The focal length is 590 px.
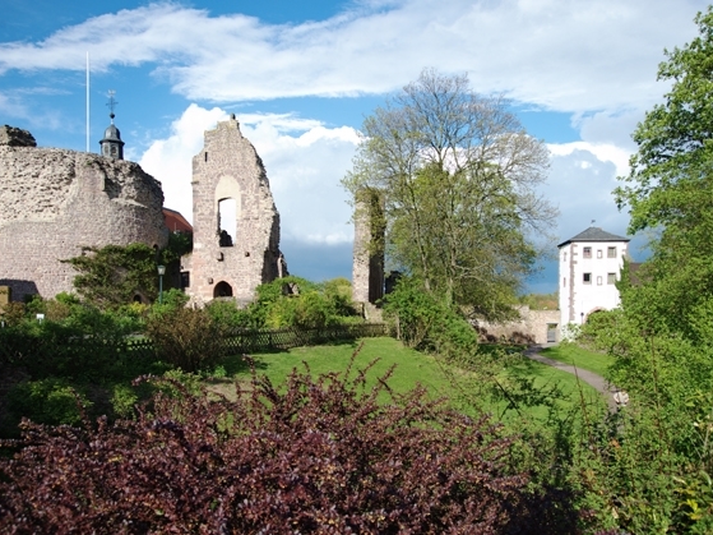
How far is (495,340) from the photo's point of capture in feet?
127

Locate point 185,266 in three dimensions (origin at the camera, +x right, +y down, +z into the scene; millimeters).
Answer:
(-8947, -70, 30949)

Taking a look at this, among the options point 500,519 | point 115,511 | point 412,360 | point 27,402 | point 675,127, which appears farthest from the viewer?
point 412,360

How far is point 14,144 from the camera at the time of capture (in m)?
27.0

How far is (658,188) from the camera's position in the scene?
689 inches

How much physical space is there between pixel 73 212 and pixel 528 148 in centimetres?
2016

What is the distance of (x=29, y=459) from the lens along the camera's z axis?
3.54 meters

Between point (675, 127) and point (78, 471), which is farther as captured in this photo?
point (675, 127)

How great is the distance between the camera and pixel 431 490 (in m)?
3.73

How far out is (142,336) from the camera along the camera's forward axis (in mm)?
19214

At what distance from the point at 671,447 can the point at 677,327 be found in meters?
6.50

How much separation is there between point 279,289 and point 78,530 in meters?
23.8

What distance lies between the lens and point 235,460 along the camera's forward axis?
3.35m

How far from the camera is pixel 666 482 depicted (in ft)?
15.0

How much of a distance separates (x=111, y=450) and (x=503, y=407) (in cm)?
798

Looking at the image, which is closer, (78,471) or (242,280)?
(78,471)

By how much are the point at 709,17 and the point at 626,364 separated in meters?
11.6

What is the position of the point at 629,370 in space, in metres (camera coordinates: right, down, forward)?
(5.17, 1.96, 11.26)

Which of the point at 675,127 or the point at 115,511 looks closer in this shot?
the point at 115,511

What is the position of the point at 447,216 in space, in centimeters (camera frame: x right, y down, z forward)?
(368, -208, 2411)

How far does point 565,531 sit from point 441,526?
4.16ft

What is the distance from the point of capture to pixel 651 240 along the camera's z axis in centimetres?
1662

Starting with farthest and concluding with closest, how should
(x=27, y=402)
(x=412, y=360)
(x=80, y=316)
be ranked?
(x=412, y=360)
(x=80, y=316)
(x=27, y=402)
